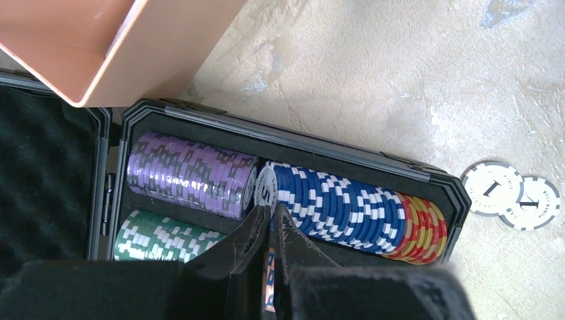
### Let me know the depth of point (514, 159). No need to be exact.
Somewhere near 20 cm.

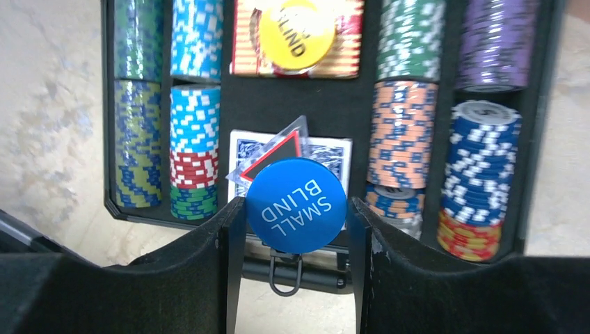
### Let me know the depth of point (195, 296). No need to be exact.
Somewhere near 7 cm.

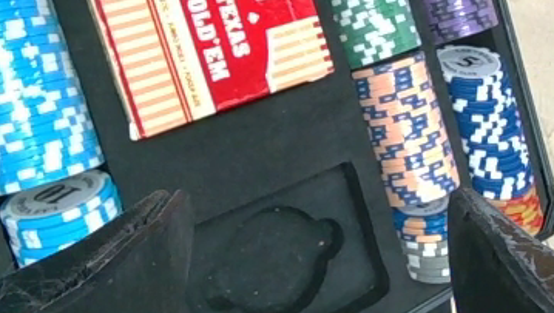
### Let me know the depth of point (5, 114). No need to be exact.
Somewhere near 24 cm.

